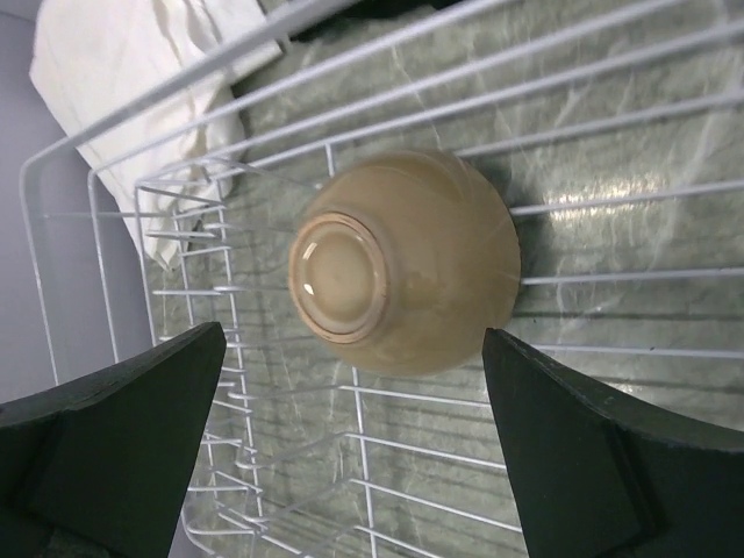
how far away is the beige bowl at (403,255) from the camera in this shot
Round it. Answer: Its depth is about 17cm.
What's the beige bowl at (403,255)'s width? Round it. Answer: About 10cm across.
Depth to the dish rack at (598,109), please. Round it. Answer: Close to 19cm.
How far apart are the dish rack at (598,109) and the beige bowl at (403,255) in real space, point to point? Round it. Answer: My estimate is 11cm.
